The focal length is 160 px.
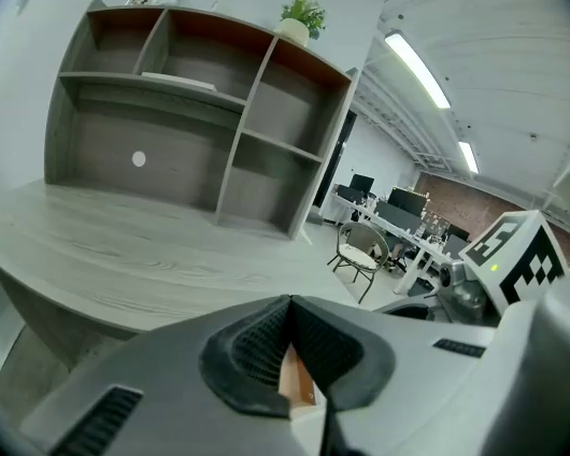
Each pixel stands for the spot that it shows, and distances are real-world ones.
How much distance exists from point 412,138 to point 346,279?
3.728m

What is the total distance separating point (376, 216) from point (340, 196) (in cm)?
112.4

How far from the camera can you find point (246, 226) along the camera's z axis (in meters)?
0.502

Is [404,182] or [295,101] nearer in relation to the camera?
[295,101]

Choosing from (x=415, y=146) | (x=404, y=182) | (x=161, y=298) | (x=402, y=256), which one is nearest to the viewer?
(x=161, y=298)

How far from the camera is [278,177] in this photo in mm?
543

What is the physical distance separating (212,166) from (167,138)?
0.166 meters

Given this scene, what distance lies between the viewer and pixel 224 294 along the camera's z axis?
0.791 feet

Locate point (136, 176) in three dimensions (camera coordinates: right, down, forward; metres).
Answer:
(-0.475, -0.156, 0.394)

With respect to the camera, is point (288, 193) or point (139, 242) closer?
point (139, 242)

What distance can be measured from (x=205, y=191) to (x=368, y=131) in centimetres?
400.3

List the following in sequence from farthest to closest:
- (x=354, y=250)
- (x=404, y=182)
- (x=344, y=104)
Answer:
(x=404, y=182) > (x=354, y=250) > (x=344, y=104)

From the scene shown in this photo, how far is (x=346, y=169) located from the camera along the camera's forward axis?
341.3cm

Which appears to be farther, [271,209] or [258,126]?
[271,209]

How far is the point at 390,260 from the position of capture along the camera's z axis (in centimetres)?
249.6

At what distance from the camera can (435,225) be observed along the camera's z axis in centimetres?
167.5

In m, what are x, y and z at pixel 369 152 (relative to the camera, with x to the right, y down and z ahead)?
(2.000, -1.774, 3.342)

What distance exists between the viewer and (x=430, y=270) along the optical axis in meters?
3.089

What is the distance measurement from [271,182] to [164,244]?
38.0 centimetres

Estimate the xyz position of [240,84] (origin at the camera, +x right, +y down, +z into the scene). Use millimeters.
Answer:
(-134, -426, 372)

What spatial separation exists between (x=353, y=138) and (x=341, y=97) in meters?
3.448

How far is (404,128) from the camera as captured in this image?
2783 mm

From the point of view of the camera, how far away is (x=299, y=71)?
0.382 m
